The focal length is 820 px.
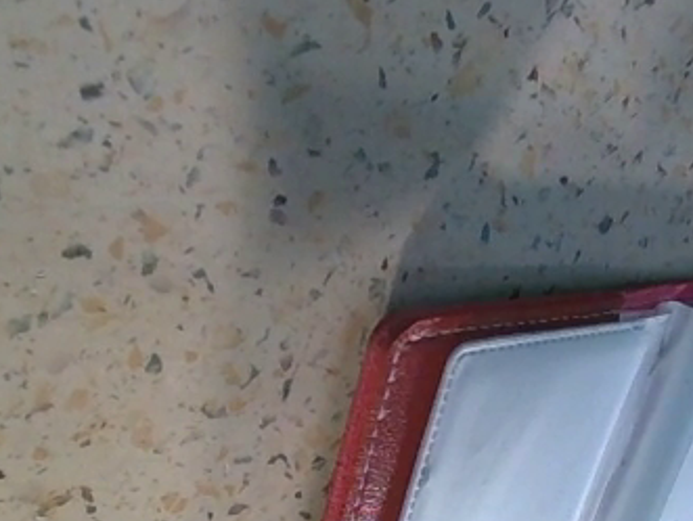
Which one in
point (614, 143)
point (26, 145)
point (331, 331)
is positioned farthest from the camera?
point (614, 143)

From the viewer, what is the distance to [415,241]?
4.43 inches

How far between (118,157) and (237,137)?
14mm

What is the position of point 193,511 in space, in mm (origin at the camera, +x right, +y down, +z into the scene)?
(-20, 33, 104)

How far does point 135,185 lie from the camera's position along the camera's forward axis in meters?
0.084

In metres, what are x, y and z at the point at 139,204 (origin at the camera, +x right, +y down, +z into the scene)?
(-0.021, -0.006, 0.085)

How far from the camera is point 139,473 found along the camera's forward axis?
0.317ft

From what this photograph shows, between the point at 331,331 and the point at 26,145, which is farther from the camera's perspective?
the point at 331,331

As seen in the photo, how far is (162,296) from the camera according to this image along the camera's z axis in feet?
0.296

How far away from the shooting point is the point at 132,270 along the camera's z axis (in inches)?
3.42

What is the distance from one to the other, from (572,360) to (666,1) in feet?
0.189

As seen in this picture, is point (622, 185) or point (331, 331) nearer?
point (331, 331)

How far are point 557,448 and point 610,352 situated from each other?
0.019 metres

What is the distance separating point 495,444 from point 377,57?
64 mm

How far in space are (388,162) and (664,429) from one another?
0.097 metres

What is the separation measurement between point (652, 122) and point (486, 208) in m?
0.039

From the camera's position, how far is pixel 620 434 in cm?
15.6

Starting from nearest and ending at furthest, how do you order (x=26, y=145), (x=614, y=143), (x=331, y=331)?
(x=26, y=145)
(x=331, y=331)
(x=614, y=143)

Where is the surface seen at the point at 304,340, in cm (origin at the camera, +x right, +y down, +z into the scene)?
(-0.5, 1.1, 10.6)

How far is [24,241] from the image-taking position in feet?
0.257

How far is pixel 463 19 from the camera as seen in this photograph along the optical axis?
0.104 m

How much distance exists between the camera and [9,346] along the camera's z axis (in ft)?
0.265

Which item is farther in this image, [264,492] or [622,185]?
[622,185]
